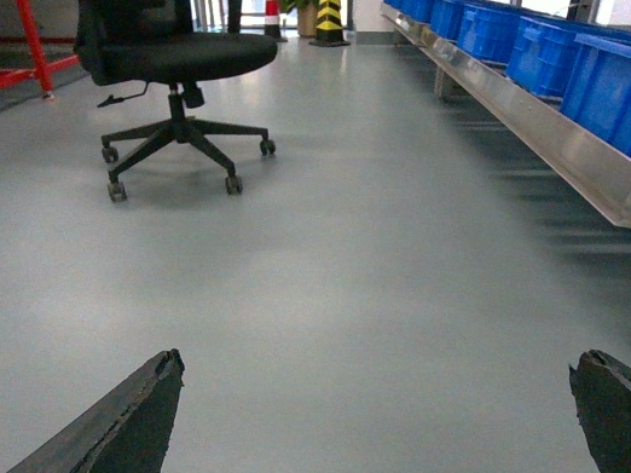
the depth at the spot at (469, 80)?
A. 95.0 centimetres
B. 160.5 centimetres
B
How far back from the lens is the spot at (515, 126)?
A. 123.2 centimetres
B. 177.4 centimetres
A
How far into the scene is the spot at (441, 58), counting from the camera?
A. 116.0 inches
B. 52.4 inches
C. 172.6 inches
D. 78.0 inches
D
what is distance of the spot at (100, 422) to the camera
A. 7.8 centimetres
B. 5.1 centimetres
A
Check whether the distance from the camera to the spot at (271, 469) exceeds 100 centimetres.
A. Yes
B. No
B
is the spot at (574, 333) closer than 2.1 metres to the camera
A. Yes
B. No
A
